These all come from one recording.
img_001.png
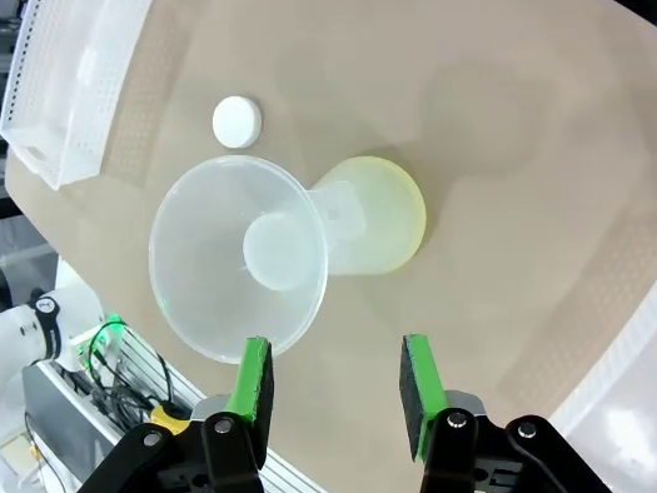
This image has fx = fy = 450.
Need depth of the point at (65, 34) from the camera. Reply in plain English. It's roughly 55 centimetres from the lens.
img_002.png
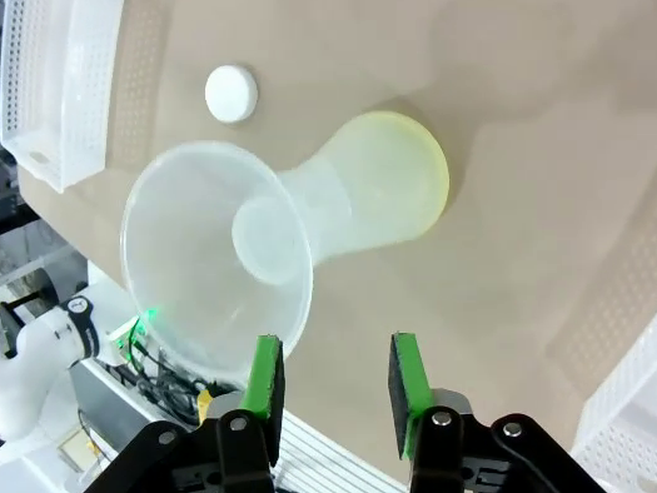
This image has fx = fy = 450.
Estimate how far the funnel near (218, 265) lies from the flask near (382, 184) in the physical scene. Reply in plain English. About 11 centimetres.
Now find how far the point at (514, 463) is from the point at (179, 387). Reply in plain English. approx 86 centimetres
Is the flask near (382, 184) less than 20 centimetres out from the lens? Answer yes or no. no
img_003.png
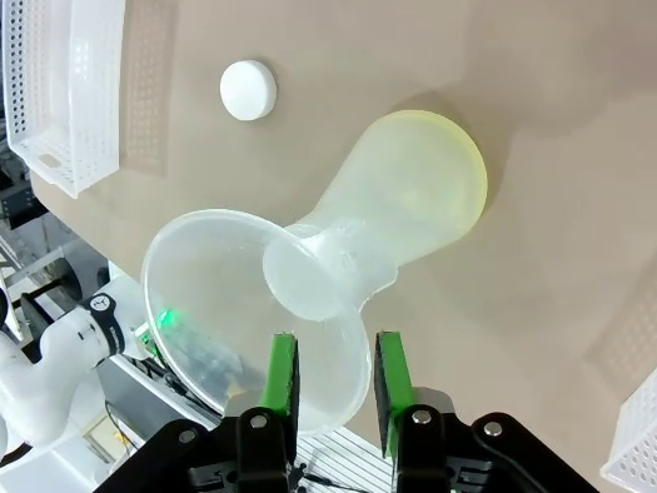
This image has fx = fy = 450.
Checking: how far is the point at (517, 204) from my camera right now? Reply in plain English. Estimated at 31 centimetres.
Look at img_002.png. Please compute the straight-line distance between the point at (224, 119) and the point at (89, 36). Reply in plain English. It's about 21 centimetres.
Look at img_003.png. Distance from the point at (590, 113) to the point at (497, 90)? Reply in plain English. Around 7 centimetres.
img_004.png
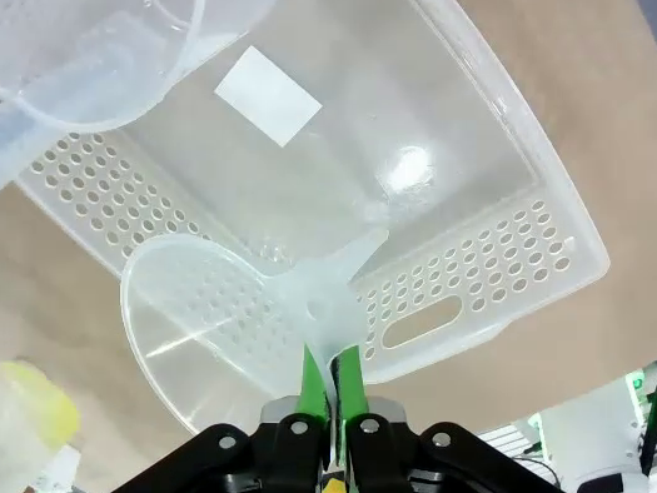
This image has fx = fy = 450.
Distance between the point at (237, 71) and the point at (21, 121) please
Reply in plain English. Somewhere around 13 centimetres.
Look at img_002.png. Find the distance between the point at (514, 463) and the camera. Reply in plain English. Around 9 centimetres.
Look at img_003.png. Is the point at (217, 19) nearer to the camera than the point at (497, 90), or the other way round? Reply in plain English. The closer one is the point at (497, 90).
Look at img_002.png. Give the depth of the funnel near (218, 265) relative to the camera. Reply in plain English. Around 23 centimetres.
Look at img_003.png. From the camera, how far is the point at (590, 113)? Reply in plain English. About 26 centimetres from the camera.
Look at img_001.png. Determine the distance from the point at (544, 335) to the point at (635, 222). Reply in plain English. 13 centimetres or so.
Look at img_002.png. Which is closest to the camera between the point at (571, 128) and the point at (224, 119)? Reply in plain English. Closer: the point at (571, 128)
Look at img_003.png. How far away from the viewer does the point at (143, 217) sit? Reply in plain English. 55 centimetres or so.
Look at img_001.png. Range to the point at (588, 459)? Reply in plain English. It's roughly 36 centimetres from the lens.
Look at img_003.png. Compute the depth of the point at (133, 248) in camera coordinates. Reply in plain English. Depth: 59 centimetres.
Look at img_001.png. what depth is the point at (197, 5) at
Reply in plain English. I'd say 45 centimetres.
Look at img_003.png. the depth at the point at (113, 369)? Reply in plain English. The point at (113, 369) sits about 102 centimetres away.
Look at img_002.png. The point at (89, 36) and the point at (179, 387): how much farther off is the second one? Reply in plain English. Roughly 43 centimetres farther from the camera.
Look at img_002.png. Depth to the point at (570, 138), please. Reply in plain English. Depth: 28 centimetres.
